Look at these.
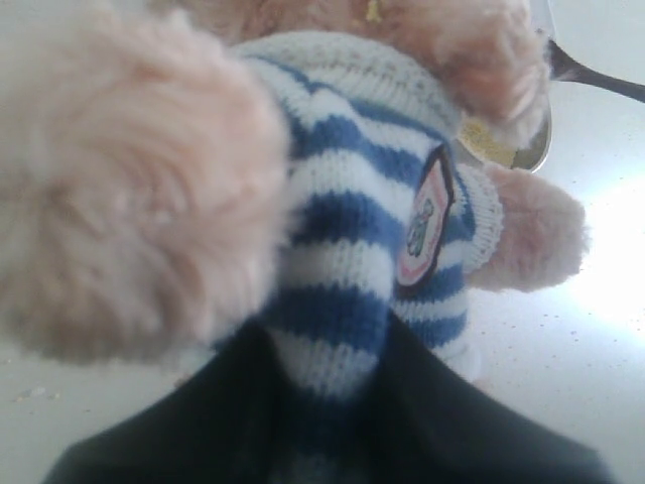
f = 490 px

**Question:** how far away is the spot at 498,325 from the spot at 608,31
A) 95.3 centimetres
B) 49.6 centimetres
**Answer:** B

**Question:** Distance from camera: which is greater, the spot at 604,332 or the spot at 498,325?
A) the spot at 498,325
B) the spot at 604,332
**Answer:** B

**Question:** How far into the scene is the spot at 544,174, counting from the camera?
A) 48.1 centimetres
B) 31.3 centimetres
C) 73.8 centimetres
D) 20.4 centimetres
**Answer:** A

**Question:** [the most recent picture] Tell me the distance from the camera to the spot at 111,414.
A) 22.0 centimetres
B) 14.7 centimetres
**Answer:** A

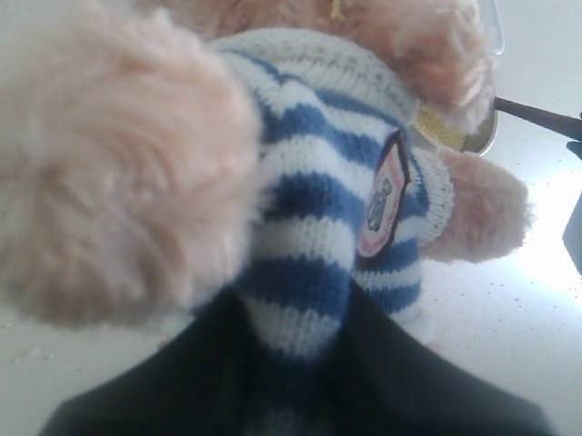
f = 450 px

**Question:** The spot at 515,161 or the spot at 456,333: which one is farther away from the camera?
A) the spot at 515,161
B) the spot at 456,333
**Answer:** A

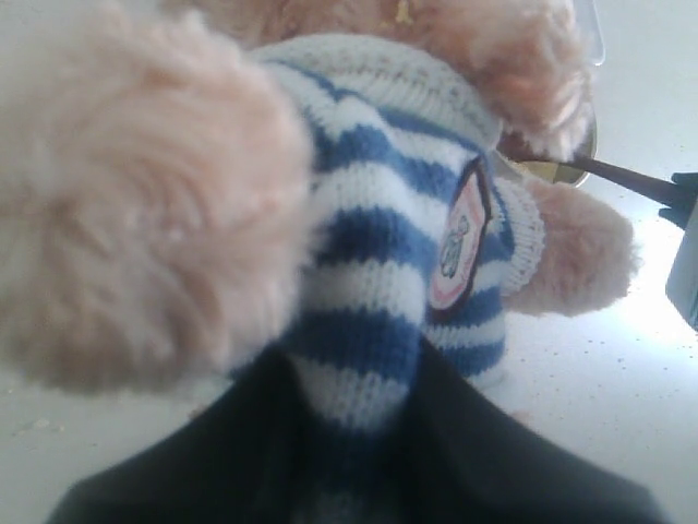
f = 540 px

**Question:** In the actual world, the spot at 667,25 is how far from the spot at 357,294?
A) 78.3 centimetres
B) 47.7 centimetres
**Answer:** A

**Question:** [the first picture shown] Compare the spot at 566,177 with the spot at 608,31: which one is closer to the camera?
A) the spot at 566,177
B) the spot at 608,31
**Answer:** A

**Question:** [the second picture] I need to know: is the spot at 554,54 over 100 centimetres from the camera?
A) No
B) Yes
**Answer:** A

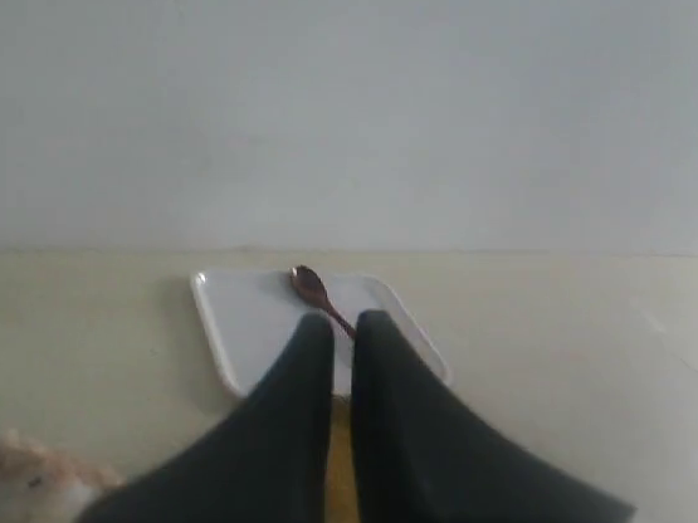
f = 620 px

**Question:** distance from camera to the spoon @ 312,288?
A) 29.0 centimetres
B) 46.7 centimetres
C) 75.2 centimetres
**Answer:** C

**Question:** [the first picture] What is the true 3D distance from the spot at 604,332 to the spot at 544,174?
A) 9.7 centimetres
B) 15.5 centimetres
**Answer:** B

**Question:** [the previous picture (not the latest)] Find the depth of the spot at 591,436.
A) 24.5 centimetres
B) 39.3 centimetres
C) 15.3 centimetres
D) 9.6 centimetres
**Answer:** B

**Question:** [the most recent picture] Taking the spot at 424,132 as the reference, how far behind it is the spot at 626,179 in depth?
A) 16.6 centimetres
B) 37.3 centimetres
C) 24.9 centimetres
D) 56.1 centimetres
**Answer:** C

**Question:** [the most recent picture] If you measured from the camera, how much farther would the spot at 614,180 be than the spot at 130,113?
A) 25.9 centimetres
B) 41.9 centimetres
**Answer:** B

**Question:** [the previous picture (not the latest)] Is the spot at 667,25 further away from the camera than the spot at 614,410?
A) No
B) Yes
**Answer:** B

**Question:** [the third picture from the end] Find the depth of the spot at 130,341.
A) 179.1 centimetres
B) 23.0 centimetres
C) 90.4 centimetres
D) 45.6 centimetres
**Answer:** B

